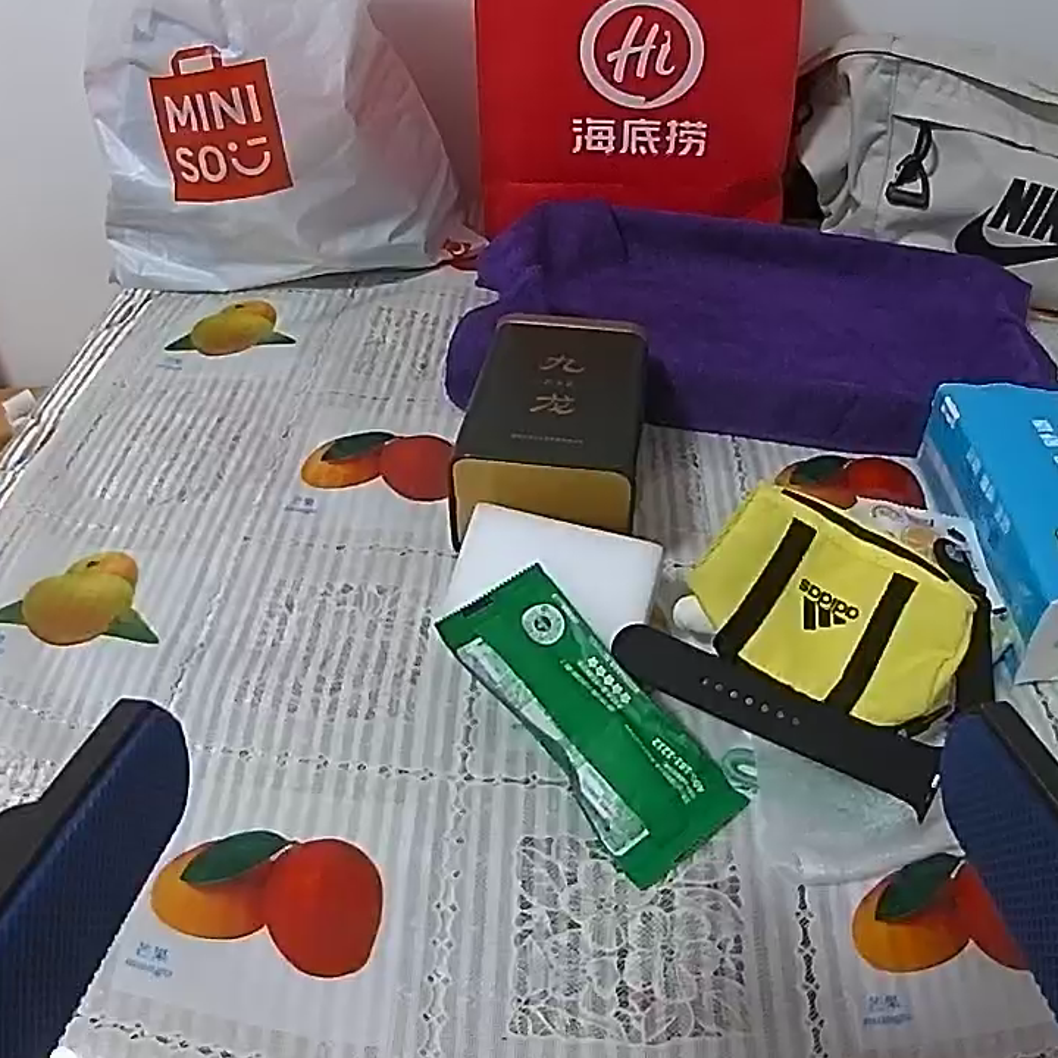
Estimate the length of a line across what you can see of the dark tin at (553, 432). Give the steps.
Real span ≈ 7.8 cm
Opposite edges: (461, 428), (641, 437)
Span in pixels = √((641 − 461)² + (437 − 428)²) = 180 px
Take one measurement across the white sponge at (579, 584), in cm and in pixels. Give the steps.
Real span ≈ 8.0 cm
Opposite edges: (456, 557), (651, 601)
Span in pixels = √((651 − 456)² + (601 − 557)²) = 200 px
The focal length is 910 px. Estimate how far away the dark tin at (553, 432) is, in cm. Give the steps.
Depth = focal length × real span ÷ span in pixels = 910 × 7.8 ÷ 180 = 39.4 cm
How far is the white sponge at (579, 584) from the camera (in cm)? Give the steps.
Depth = focal length × real span ÷ span in pixels = 910 × 8.0 ÷ 200 = 36.4 cm
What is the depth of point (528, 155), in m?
0.63
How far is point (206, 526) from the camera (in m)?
0.42
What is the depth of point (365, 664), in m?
0.36
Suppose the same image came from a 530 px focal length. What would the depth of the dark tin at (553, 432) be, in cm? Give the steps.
Depth = focal length × real span ÷ span in pixels = 530 × 7.8 ÷ 180 = 23.0 cm
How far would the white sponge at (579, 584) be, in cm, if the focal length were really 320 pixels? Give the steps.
Depth = focal length × real span ÷ span in pixels = 320 × 8.0 ÷ 200 = 12.8 cm
